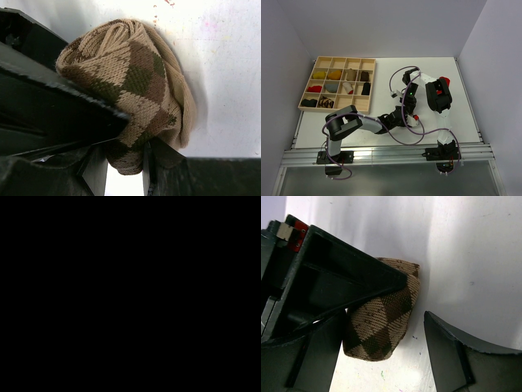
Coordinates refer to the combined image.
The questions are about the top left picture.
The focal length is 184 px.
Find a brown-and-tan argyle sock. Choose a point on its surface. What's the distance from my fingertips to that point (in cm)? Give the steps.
Where the fingertips would meet: at (125, 124), depth ≈ 14.9 cm
Brown-and-tan argyle sock: at (133, 83), depth ≈ 8.8 cm
Forward = object depth - fingertip depth = 8.8 - 14.9 = -6.1 cm
Right of the fingertips ≈ 0.6 cm
Down from the fingertips ≈ -2.7 cm
Straight-line distance = sqrt(forward^2 + right^2 + down^2) = sqrt((-6.1)^2 + 0.6^2 + (-2.7)^2) = 6.7 cm
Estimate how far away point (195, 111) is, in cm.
12.1
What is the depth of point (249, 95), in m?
0.099
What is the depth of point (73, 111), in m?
0.074
